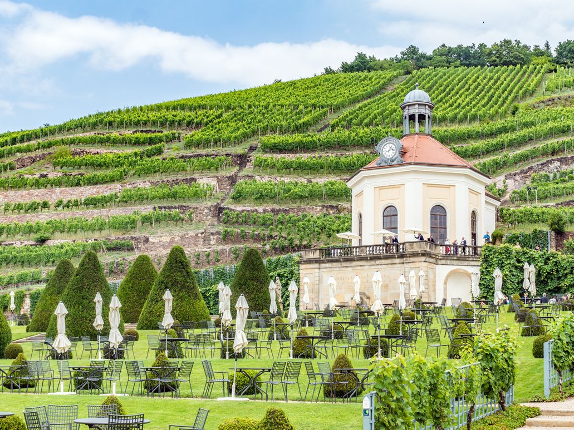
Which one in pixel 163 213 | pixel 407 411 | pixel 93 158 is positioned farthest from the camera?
pixel 93 158

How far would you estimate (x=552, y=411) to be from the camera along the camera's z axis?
41.2 feet

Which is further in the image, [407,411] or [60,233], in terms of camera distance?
[60,233]

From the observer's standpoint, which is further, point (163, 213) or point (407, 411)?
point (163, 213)

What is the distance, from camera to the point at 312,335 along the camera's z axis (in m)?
23.1

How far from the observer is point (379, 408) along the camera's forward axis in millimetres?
10039

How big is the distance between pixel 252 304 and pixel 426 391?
62.7ft

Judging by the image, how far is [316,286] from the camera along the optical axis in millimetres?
36130

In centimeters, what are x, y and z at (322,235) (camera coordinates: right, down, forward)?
(241, 136, 5054)

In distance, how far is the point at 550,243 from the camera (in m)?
38.9

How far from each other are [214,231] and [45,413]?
43050mm

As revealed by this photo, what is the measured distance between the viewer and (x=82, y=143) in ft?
253

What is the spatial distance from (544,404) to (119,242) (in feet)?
145

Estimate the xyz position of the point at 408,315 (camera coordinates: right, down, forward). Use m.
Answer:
(4.09, 3.36, 24.92)

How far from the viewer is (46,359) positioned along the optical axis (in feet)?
73.4

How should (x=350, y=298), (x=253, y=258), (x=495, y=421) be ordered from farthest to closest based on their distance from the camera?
(x=350, y=298) → (x=253, y=258) → (x=495, y=421)

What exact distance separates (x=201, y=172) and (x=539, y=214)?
96.2ft

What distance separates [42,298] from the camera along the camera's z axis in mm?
29490

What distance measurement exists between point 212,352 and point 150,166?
4491cm

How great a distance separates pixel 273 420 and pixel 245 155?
5966 centimetres

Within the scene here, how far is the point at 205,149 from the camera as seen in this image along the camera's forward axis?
233 ft

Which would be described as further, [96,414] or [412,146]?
[412,146]

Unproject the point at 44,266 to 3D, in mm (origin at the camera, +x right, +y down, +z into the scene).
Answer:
(-16648, 3520, 51525)
